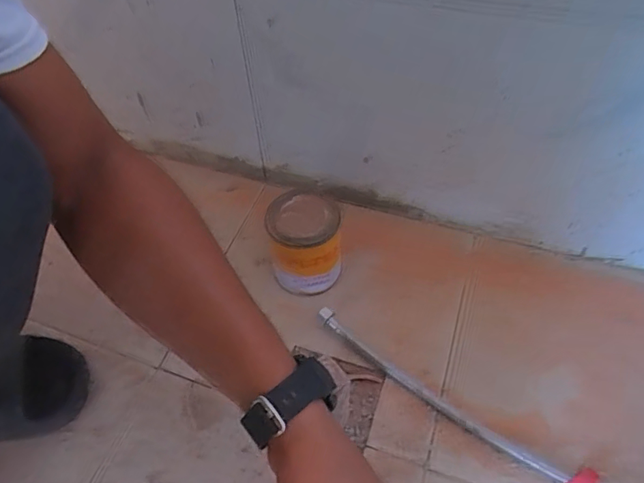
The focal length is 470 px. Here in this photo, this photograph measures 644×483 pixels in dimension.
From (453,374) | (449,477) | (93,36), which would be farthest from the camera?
(93,36)

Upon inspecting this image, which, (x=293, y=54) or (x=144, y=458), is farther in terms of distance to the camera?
(x=293, y=54)

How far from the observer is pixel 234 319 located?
12.57 inches

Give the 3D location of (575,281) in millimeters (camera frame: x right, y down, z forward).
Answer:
(293, 46, 557)

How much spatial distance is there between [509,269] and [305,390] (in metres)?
0.360

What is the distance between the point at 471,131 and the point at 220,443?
413 millimetres

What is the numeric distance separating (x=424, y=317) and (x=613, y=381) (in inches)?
7.68

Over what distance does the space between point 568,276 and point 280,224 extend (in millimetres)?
344

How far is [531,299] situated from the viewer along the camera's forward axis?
1.779 ft

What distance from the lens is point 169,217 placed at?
0.332m

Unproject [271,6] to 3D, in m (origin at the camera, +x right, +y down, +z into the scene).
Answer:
(-0.052, -0.241, 0.480)

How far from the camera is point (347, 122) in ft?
1.870

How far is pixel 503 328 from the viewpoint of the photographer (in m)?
0.526

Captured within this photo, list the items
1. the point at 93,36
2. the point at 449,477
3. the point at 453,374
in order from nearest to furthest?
the point at 449,477, the point at 453,374, the point at 93,36

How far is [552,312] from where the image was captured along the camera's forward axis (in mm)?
532

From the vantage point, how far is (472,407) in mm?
478

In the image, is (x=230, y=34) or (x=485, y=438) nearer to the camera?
(x=485, y=438)

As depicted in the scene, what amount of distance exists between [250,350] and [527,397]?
31.8 cm

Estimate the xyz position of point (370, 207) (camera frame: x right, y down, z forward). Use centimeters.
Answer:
(6.6, -4.6, 64.4)

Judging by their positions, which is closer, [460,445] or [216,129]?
[460,445]

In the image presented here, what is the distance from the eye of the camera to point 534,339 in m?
0.515

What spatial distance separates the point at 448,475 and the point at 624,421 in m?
0.181

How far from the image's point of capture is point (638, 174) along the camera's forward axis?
1.565 ft
